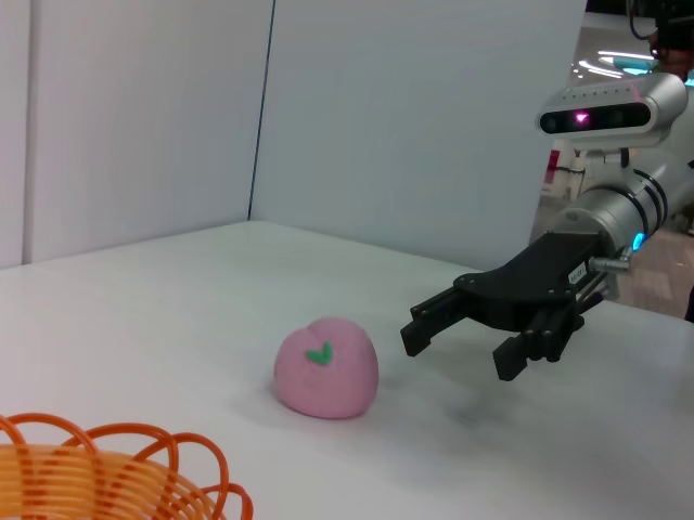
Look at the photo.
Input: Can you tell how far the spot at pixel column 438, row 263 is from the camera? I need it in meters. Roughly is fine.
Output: 0.78 m
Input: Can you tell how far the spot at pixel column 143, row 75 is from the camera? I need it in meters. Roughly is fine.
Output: 0.62 m
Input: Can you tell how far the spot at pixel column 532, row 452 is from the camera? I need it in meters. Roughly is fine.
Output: 0.37 m
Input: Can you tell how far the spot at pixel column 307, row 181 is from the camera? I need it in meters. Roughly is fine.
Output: 0.83 m
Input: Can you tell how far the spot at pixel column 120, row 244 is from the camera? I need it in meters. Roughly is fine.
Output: 0.65 m
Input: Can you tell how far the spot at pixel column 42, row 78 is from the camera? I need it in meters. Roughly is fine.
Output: 0.53 m
